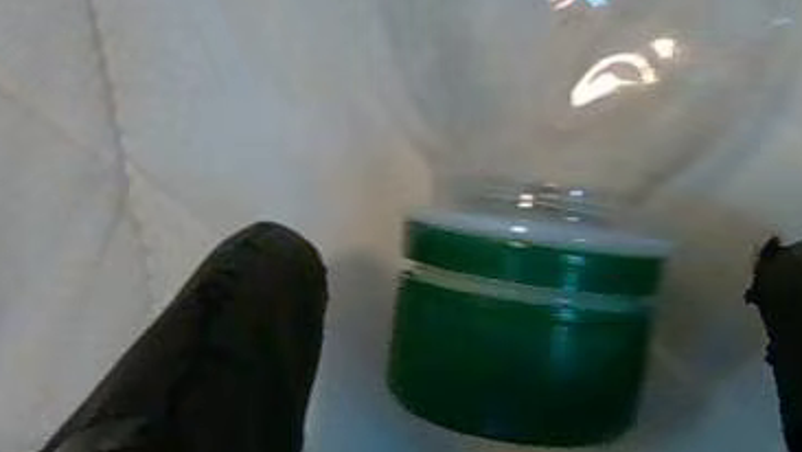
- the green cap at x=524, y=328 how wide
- 2.8 cm
